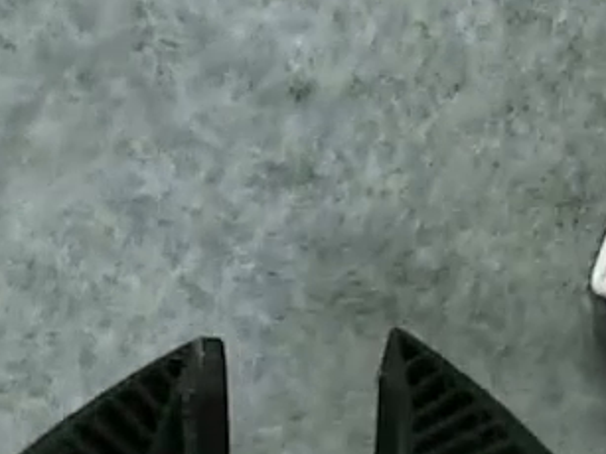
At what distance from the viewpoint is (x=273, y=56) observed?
14.4 cm

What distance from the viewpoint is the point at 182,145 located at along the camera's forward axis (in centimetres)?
14.4

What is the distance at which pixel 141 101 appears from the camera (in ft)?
0.468

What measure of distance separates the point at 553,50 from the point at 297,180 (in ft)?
0.153

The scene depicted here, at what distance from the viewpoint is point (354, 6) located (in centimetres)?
14.4

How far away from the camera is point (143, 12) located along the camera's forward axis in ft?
0.461

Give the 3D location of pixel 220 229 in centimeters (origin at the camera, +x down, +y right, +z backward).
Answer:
(0.0, -1.4, -14.7)

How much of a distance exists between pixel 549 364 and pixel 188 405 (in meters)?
0.071

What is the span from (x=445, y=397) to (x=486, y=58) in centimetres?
6.2

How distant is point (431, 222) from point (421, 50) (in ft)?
0.093

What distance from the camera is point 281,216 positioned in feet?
0.486

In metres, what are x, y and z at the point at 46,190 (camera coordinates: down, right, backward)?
(-0.006, -0.041, -0.143)

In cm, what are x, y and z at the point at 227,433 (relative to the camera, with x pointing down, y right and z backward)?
(2.8, -1.0, -12.2)

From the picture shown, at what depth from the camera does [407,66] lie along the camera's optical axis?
14.6 centimetres

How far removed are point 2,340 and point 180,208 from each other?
0.037 m

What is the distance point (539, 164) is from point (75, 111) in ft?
0.251

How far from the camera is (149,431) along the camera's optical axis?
0.109 m

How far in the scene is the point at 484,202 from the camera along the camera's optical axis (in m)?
0.151
